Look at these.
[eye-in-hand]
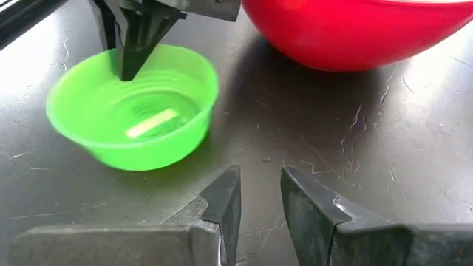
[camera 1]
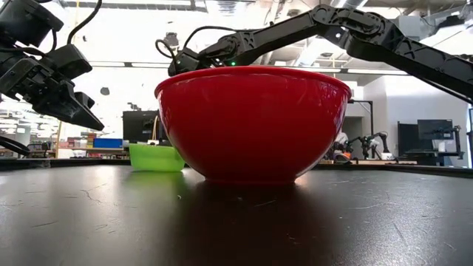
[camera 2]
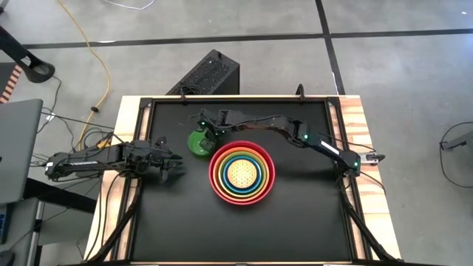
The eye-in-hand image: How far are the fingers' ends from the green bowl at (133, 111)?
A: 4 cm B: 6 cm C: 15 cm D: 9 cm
C: 15 cm

